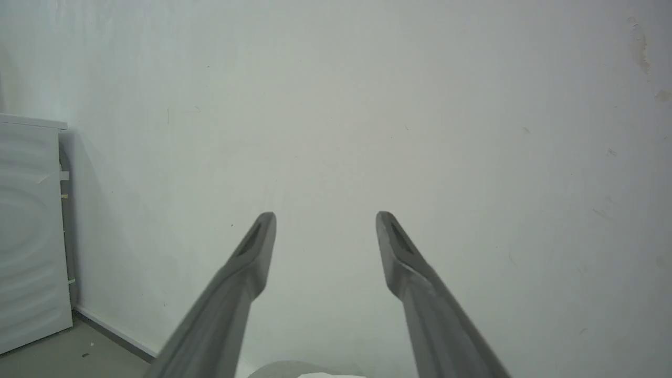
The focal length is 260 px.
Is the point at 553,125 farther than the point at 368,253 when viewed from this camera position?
No

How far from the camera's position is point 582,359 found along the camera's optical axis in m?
0.384

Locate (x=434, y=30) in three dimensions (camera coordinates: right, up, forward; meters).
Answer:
(0.183, 0.277, 0.457)

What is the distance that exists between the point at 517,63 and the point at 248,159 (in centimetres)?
58.9

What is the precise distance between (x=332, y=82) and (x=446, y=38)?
229mm

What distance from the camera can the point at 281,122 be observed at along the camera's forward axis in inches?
23.88

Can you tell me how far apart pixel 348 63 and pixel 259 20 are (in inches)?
10.82

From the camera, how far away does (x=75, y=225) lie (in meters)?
1.131

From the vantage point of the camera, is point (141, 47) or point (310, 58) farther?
point (141, 47)

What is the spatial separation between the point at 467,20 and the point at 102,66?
3.979 ft

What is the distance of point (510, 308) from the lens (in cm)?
42.9

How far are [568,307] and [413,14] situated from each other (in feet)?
1.858

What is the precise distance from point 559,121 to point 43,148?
1615mm

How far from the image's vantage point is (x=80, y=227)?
1.109 metres

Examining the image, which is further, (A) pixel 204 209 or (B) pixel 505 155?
(A) pixel 204 209

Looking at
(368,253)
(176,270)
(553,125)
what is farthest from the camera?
(176,270)

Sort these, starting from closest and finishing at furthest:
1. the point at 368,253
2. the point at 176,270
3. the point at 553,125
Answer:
the point at 553,125, the point at 368,253, the point at 176,270

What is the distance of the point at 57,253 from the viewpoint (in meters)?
1.067

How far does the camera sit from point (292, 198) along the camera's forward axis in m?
0.611

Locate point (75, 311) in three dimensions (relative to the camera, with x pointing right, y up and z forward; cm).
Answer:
(-125.9, -62.8, 119.1)

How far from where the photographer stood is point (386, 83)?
19.64 inches

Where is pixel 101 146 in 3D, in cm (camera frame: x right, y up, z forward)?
(-89.6, 14.3, 97.0)

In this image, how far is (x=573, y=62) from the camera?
0.373 m
